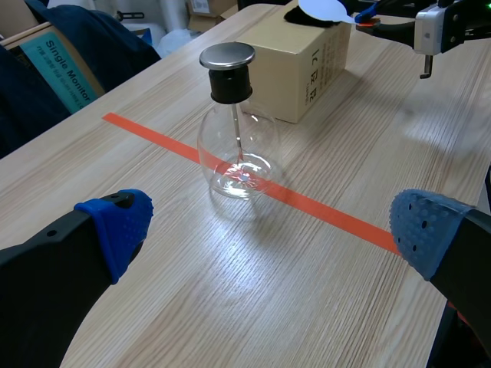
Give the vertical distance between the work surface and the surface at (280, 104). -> 1.0 inches.
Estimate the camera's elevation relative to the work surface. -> 10.6 inches.
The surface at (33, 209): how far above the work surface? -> 0.0 inches.
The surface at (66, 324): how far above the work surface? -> 7.7 inches.
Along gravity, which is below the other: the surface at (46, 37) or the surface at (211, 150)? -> The surface at (211, 150).
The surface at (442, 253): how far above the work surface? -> 7.3 inches.
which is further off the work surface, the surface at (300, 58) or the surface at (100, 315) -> The surface at (300, 58).
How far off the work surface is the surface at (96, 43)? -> 2.4 inches.
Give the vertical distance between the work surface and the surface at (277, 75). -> 2.6 inches.
